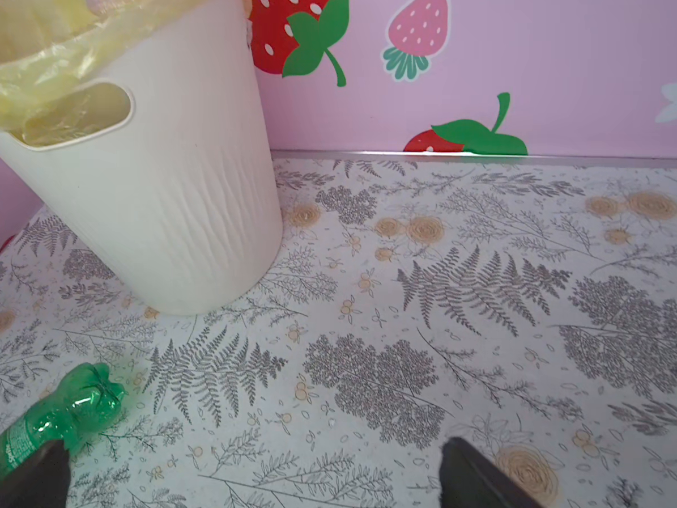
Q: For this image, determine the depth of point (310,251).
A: 0.472 m.
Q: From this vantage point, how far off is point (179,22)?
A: 0.225 m.
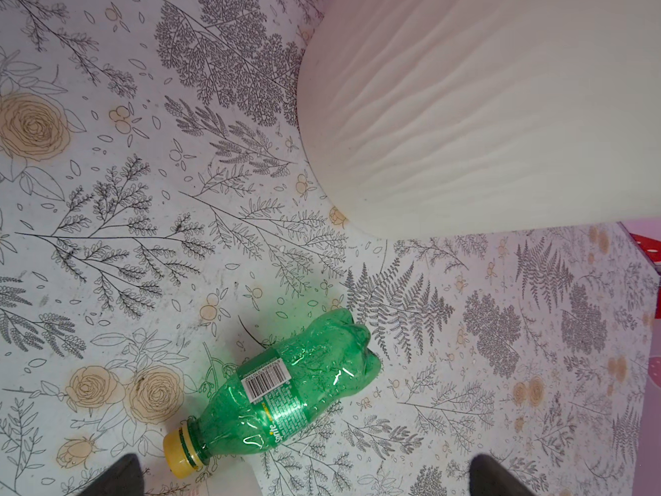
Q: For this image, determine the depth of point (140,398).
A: 0.223 m.
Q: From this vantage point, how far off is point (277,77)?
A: 0.308 m.
